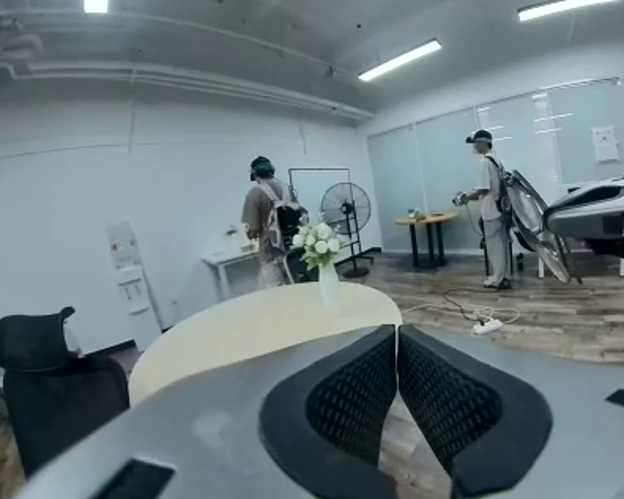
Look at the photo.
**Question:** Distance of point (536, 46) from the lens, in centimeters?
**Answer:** 153 cm

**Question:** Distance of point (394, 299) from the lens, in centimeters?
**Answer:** 249 cm

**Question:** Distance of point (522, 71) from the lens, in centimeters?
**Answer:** 183 cm

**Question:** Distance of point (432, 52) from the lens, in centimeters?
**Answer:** 276 cm

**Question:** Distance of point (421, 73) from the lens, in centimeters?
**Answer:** 305 cm

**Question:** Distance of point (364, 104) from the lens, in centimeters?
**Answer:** 414 cm

